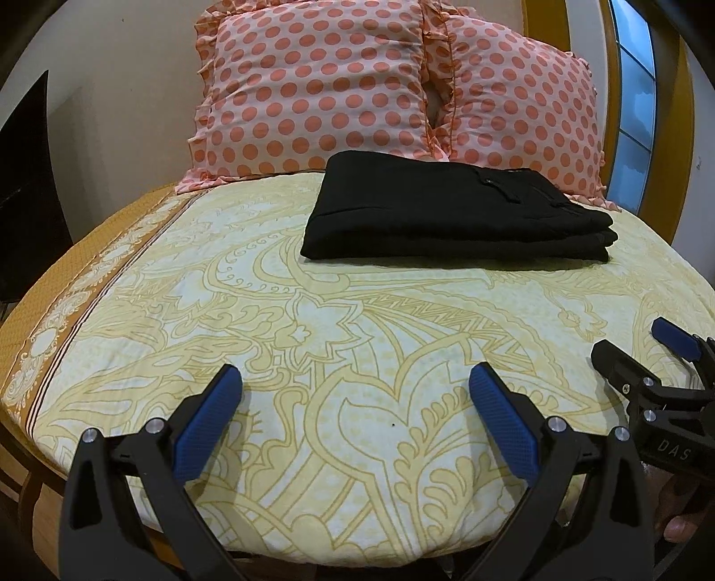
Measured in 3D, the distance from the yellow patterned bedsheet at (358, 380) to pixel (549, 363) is 10.2 cm.
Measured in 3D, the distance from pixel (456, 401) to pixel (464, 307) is 6.4 cm.
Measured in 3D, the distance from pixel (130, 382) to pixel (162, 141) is 64.4 cm.
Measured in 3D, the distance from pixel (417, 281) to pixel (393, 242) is 3.2 cm.
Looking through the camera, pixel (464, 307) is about 15.2 cm away.
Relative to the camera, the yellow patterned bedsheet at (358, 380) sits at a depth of 11.6 cm.
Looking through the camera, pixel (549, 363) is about 11.6 cm away.
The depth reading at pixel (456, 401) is 10.5 cm.
